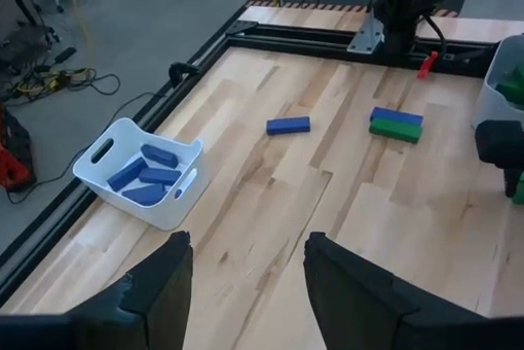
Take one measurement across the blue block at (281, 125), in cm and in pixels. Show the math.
True span ≈ 7.4 cm
Edge pixels: (266, 127), (309, 124)
Span in the image = √((309 − 266)² + (127 − 124)²) = 43 px
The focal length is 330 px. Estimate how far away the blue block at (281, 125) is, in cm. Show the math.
Distance = focal length × true span ÷ span in the image = 330 × 7.4 ÷ 43 = 56.8 cm
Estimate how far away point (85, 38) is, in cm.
304.8
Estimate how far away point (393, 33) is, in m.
0.592
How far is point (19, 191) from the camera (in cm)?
196.5
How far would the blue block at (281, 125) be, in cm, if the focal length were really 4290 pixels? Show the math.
Distance = focal length × true span ÷ span in the image = 4290 × 7.4 ÷ 43 = 738.3 cm
